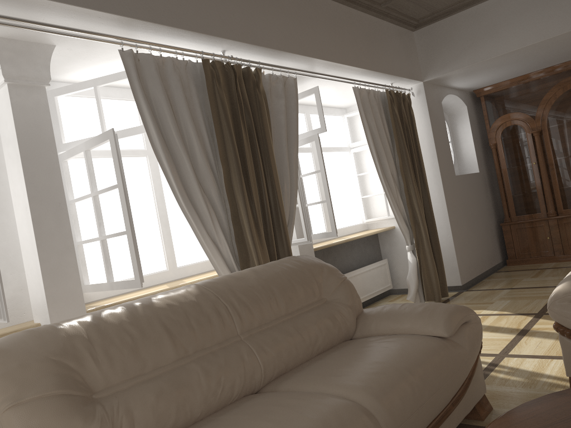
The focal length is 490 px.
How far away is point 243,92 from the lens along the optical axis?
335 centimetres

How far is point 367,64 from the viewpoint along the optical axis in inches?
176

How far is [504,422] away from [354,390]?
1.62ft

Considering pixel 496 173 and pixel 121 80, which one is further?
pixel 496 173

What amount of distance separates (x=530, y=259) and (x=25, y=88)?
19.0 ft

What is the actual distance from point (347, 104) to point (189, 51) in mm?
3076

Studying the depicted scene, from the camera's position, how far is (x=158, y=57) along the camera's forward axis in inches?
115

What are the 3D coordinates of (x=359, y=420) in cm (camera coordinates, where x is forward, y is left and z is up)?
(160, -24, -67)

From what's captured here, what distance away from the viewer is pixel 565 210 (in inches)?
232

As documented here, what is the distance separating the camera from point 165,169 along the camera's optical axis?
2866 mm

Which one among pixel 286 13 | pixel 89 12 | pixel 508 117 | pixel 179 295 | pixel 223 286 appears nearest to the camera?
pixel 179 295

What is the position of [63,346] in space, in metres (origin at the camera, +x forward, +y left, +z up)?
(1.60, 0.72, -0.43)

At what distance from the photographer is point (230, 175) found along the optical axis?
10.3 ft

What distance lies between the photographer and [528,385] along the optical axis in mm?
2629

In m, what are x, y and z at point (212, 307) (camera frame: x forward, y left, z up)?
(2.04, 0.30, -0.38)

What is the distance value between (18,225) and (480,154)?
5.48 m

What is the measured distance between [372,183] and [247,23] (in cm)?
303

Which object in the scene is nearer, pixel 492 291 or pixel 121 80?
pixel 121 80

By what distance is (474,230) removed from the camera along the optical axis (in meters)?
5.85

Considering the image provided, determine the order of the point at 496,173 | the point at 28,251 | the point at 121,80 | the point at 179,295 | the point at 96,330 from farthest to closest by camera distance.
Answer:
the point at 496,173 > the point at 121,80 > the point at 28,251 > the point at 179,295 > the point at 96,330

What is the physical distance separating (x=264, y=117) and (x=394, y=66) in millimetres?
2066

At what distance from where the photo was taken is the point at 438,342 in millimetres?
2179

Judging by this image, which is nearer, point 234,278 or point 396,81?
point 234,278
